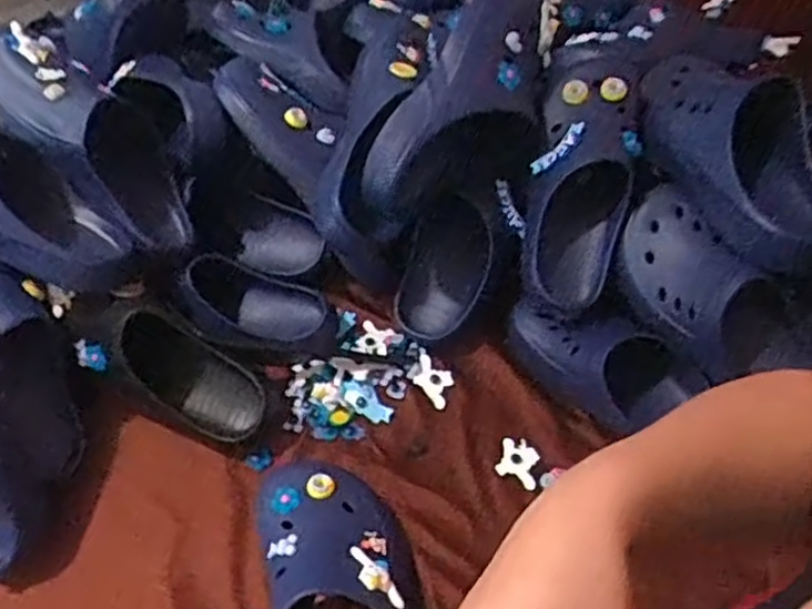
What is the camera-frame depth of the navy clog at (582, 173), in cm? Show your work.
Edge pixels: (610, 31), (557, 312)
Physical span across the line of sight ≈ 29.1 cm
Span in pixels = sqrt((610 - 557)^2 + (312 - 31)^2) = 286 px
Focal length ≈ 770 px
Distance from the camera = focal length * physical span / span in pixels = 770 * 29.1 / 286 = 78.3 cm
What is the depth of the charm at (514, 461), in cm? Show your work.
Edge pixels: (525, 439), (525, 490)
Physical span across the line of sight ≈ 5.1 cm
Span in pixels = 490 - 439 = 51 px
Distance from the camera = focal length * physical span / span in pixels = 770 * 5.1 / 51 = 77.0 cm
